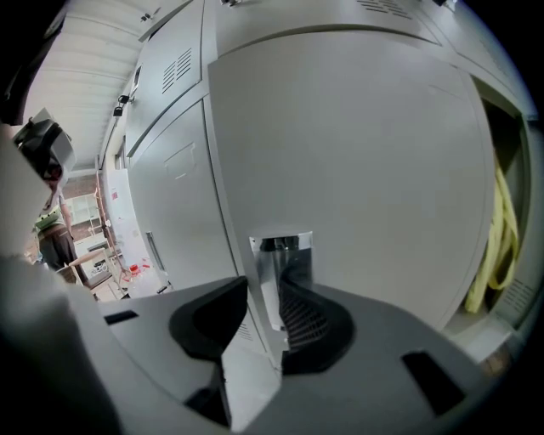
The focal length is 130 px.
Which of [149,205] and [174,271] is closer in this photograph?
[149,205]

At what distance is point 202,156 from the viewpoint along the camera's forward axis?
4.73 inches

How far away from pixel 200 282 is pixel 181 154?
194 millimetres

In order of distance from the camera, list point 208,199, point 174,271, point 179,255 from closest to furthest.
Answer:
1. point 208,199
2. point 179,255
3. point 174,271

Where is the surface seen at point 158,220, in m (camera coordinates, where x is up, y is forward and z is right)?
(-0.008, 0.185, -0.189)

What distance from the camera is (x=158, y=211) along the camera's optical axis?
0.583 ft

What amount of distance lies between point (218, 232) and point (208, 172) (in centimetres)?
6.6

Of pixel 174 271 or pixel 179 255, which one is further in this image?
pixel 174 271

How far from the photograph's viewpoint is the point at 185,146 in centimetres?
12.4

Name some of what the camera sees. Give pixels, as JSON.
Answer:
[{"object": "grey metal locker door", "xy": [357, 154]}]

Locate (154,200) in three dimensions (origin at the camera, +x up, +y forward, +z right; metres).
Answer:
(0.026, 0.175, -0.191)

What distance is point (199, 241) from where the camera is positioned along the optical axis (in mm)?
157

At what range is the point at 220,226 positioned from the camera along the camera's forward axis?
136 mm

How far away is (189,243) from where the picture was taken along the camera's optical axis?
165mm

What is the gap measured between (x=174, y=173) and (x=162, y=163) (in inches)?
1.39

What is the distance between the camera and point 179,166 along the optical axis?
0.135m

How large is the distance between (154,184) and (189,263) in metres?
0.140

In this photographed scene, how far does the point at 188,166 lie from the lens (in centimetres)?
13.0
